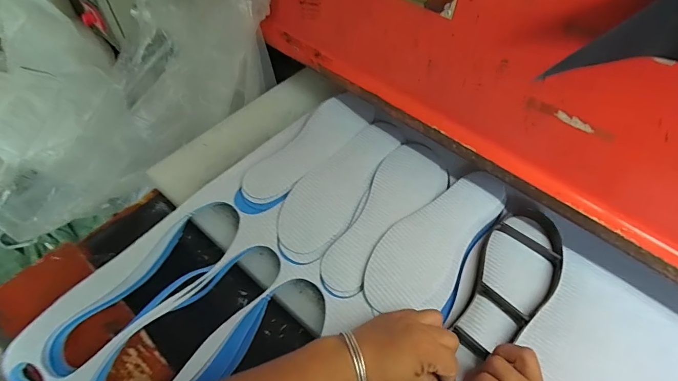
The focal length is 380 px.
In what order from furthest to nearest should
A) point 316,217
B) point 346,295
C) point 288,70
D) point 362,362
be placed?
point 288,70 > point 316,217 > point 346,295 > point 362,362

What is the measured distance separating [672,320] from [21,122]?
123.8 cm

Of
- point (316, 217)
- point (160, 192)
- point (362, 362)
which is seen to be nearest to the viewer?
point (362, 362)

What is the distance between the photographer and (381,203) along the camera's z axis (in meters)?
0.54

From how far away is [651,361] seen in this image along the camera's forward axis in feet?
1.48

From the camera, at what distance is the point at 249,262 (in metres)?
0.51

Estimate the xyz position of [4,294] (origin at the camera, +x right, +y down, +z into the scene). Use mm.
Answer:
(-424, 132, 479)

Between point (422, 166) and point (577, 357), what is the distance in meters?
0.32

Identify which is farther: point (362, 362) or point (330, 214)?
point (330, 214)

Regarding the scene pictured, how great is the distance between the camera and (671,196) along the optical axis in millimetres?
390

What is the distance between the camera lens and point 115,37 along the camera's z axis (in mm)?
1048

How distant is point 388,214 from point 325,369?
0.24m

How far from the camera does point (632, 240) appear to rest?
0.43 metres

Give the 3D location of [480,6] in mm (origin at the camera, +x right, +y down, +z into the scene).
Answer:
(153, -198, 408)

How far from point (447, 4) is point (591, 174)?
0.838ft

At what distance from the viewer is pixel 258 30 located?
635mm

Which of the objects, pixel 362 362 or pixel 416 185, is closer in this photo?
pixel 362 362

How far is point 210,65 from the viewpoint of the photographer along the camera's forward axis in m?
0.60

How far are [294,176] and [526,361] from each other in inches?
14.19

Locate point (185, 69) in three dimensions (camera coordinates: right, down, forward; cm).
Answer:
(-24.2, -19.1, 59.6)

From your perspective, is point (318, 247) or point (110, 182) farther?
point (110, 182)

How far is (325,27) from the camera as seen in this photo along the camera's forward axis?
567 mm

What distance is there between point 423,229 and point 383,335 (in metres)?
0.18
